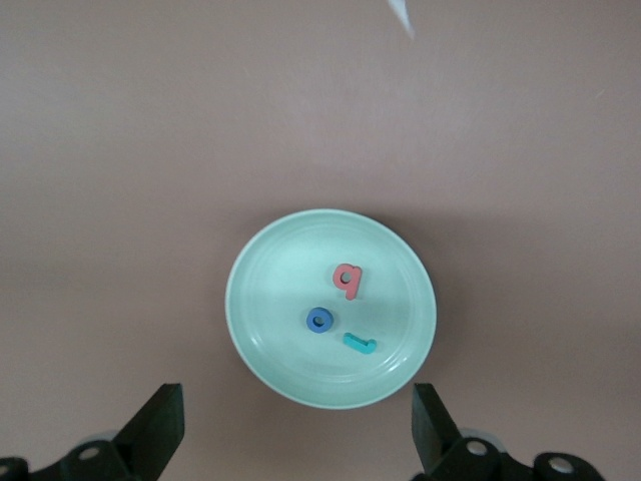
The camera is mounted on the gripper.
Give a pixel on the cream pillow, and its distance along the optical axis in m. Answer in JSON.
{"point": null, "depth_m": null}
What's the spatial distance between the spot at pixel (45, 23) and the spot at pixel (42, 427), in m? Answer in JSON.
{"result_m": 0.456}
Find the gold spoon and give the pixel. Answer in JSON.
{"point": null}
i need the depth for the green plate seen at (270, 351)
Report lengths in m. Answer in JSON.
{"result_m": 0.394}
